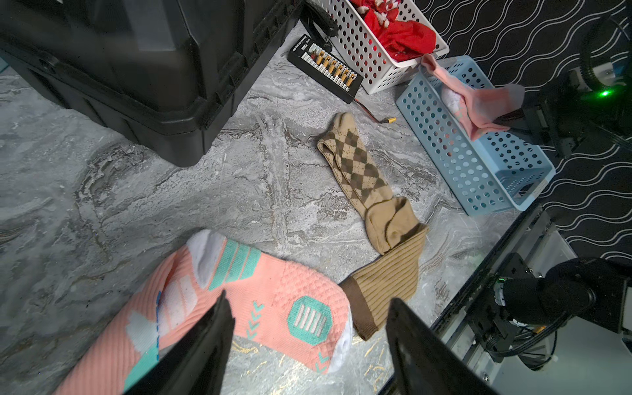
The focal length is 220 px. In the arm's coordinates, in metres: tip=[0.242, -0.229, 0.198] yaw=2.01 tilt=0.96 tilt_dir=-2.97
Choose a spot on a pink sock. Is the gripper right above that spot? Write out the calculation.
Pink sock: at (273, 307)
Spot straight below the gripper: (256, 304)
Offset right in the image ≈ 0.018 m
Offset up in the image ≈ -0.003 m
Image right, in the arm's axes = (cos(yaw), sin(yaw)) = (cos(2.01), sin(2.01)) = (-0.425, 0.905)
Image up, in the arm's axes = (-sin(yaw), cos(yaw)) = (-0.905, -0.425)
Move = offset right × image right + offset up × image up = 0.018 × (-0.425, 0.905) + (-0.003) × (-0.905, -0.425) = (-0.005, 0.018) m
Goal = tip + move = (0.242, -0.229) + (-0.005, 0.018) = (0.237, -0.211) m
Distance to move = √((-0.005)² + 0.018²) = 0.019 m
Lined up (within 0.02 m)? 0.019 < 0.02, so yes
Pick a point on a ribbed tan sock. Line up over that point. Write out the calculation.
Ribbed tan sock: at (387, 284)
Spot straight below the gripper: (256, 304)
Offset right in the image ≈ 0.181 m
Offset up in the image ≈ 0.021 m
Image right, in the arm's axes = (cos(yaw), sin(yaw)) = (cos(2.01), sin(2.01)) = (-0.425, 0.905)
Image up, in the arm's axes = (-sin(yaw), cos(yaw)) = (-0.905, -0.425)
Move = offset right × image right + offset up × image up = 0.181 × (-0.425, 0.905) + 0.021 × (-0.905, -0.425) = (-0.096, 0.155) m
Goal = tip + move = (0.242, -0.229) + (-0.096, 0.155) = (0.146, -0.074) m
Distance to move = √((-0.096)² + 0.155²) = 0.182 m
Lined up to begin with (within 0.02 m)? 0.182 ≥ 0.02, so no
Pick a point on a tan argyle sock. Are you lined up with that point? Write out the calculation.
Tan argyle sock: at (358, 171)
Spot straight below the gripper: (256, 304)
Offset right in the image ≈ 0.148 m
Offset up in the image ≈ 0.181 m
Image right, in the arm's axes = (cos(yaw), sin(yaw)) = (cos(2.01), sin(2.01)) = (-0.425, 0.905)
Image up, in the arm's axes = (-sin(yaw), cos(yaw)) = (-0.905, -0.425)
Move = offset right × image right + offset up × image up = 0.148 × (-0.425, 0.905) + 0.181 × (-0.905, -0.425) = (-0.227, 0.057) m
Goal = tip + move = (0.242, -0.229) + (-0.227, 0.057) = (0.015, -0.172) m
Distance to move = √((-0.227)² + 0.057²) = 0.234 m
Lined up (within 0.02 m)? 0.234 ≥ 0.02, so no
